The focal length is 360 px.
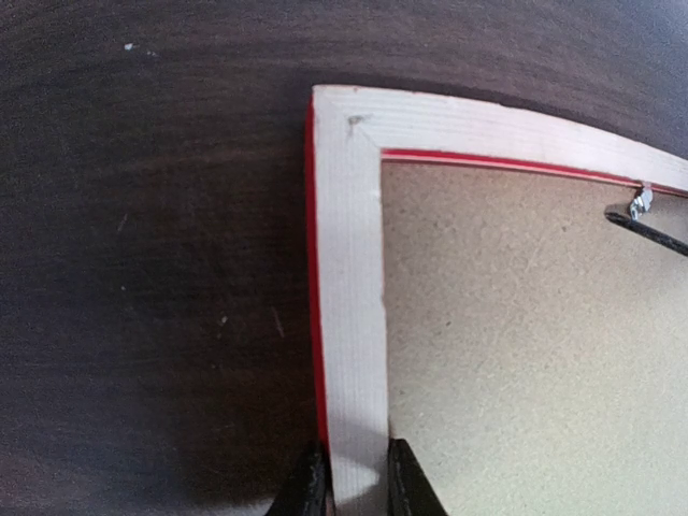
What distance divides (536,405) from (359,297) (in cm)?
7.7

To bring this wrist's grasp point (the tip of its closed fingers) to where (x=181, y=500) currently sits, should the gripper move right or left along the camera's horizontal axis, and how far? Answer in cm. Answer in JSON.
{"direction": "left", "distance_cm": 5.6}

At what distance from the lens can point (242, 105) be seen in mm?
93

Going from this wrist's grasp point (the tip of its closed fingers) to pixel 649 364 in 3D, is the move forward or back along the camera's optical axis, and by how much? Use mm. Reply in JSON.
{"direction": "forward", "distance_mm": 31}

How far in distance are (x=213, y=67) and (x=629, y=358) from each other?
0.617 ft

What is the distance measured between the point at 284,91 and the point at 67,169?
0.070 meters

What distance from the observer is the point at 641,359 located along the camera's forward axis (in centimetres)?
12.2

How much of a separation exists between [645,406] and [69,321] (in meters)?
0.231

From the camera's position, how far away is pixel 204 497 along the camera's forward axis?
92 millimetres

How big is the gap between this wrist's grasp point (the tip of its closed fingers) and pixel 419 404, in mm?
23

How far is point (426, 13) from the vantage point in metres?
0.106

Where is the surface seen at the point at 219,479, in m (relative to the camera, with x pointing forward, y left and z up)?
(0.093, 0.041, -0.065)

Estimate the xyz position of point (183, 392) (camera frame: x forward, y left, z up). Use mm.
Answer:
(91, 48, -35)

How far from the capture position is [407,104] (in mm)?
83

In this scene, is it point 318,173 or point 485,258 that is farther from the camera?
point 485,258

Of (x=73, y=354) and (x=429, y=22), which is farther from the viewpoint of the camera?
(x=429, y=22)

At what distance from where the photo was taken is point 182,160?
0.295 ft

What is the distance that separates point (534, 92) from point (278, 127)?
0.321ft

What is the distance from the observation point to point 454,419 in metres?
0.099

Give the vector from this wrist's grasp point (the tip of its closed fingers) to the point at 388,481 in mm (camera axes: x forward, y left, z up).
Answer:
(-11, -8, -2)

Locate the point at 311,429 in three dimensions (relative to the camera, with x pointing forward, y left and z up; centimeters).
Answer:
(10.0, 1.2, -4.7)

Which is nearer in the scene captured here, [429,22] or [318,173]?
[318,173]

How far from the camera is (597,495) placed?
4.68 inches

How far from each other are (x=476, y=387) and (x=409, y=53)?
0.109 meters

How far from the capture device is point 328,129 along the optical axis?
0.259 ft
